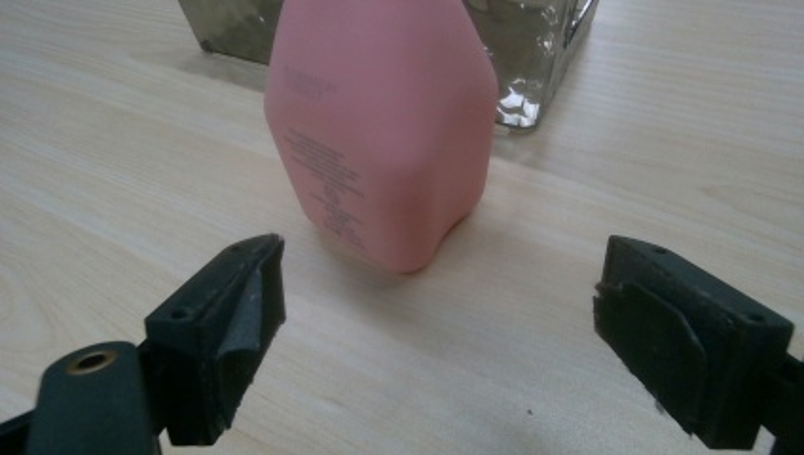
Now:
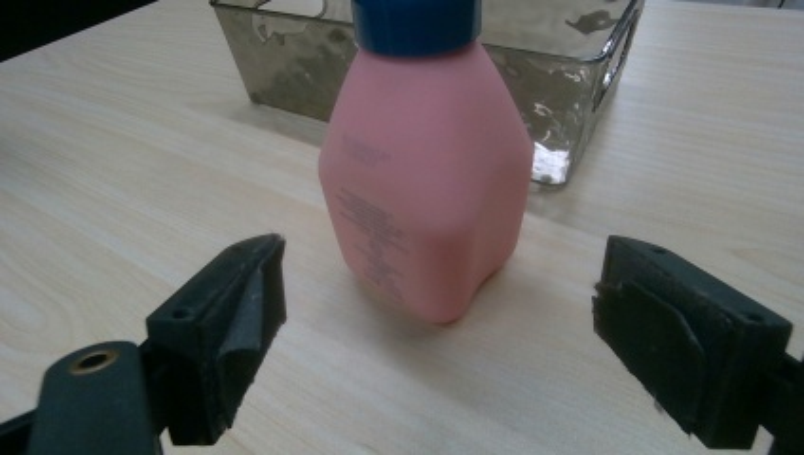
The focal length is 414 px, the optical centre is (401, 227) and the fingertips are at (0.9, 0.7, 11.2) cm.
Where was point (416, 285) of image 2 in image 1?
[376, 232]
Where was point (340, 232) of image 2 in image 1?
[295, 180]
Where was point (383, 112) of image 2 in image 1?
[327, 36]
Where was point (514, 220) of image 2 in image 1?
[480, 161]
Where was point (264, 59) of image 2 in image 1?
[212, 1]
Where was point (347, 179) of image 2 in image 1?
[295, 117]
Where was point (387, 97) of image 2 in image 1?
[330, 18]
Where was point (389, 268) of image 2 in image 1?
[348, 215]
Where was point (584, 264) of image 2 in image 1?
[556, 208]
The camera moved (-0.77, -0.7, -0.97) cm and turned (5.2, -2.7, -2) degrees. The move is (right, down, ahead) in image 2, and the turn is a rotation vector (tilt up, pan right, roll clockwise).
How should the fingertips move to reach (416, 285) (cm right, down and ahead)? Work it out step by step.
In image 1: (376, 232)
Lens distortion: small
With the camera's turn undone = (376, 232) rotated by (-5.2, 2.7, 2) degrees = (395, 269)
Disparity in x = 395 - 416 = -21 px
Pixels from centre = 395 - 401 = -6 px
Depth = (focal length * move right - pixels from centre * move ahead) / disparity = (414 * (-0.77) - (-6) * (-0.97)) / (-21) = (-318.78 - 5.82) / (-21) = -324.6 / (-21) = 15.5 cm
Right of the camera = (x - centre x) * depth / focal length = (416 - 401) * 15.5 / 414 = 0.6 cm
Down from the camera = (y - centre y) * depth / focal length = (285 - 227) * 15.5 / 414 = 2.2 cm
From the fingertips = (right, down, depth) - fingertips = (0.6, 2.2, 15.5) - (0.9, 0.7, 11.2) = (-0.3, 1.5, 4.3) cm
Would closing now pinch that exact spot? no
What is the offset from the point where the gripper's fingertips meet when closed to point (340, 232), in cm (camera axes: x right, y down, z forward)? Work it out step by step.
In image 1: (295, 180)
Lens distortion: small
With the camera's turn undone = (295, 180) rotated by (-5.2, 2.7, 2) degrees = (317, 215)
Disparity in x = 317 - 340 = -23 px
Pixels from centre = 317 - 401 = -84 px
Depth = (focal length * move right - pixels from centre * move ahead) / disparity = (414 * (-0.77) - (-84) * (-0.97)) / (-23) = (-318.78 - 81.48) / (-23) = -400.26 / (-23) = 17.4 cm
Right of the camera = (x - centre x) * depth / focal length = (340 - 401) * 17.4 / 414 = -2.6 cm
Down from the camera = (y - centre y) * depth / focal length = (232 - 227) * 17.4 / 414 = 0.2 cm
From the fingertips = (right, down, depth) - fingertips = (-2.6, 0.2, 17.4) - (0.9, 0.7, 11.2) = (-3.5, -0.5, 6.2) cm
Would closing now pinch that exact spot? no
